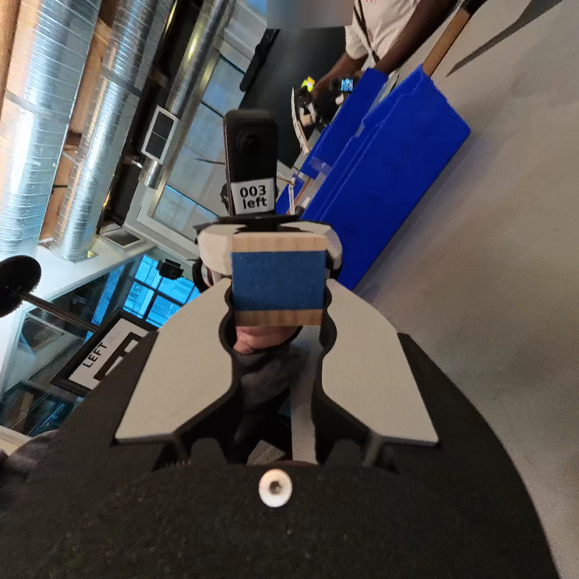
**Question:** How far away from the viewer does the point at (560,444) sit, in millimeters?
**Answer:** approximately 126 mm

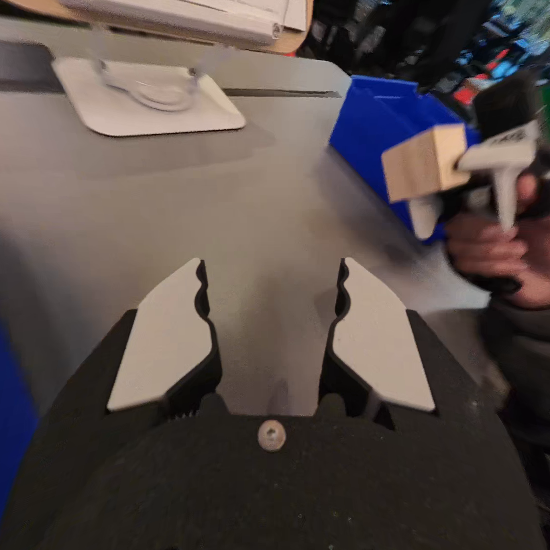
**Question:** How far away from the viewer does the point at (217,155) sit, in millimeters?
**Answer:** approximately 332 mm

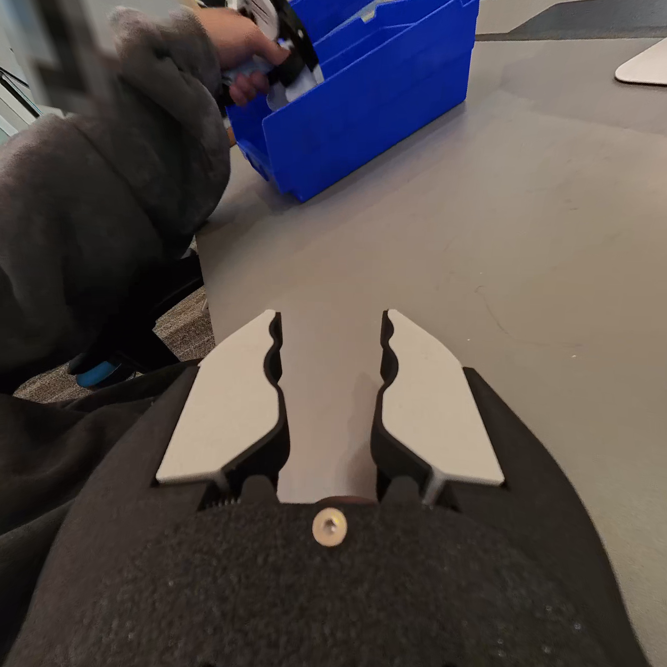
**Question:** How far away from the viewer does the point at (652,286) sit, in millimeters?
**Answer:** approximately 168 mm

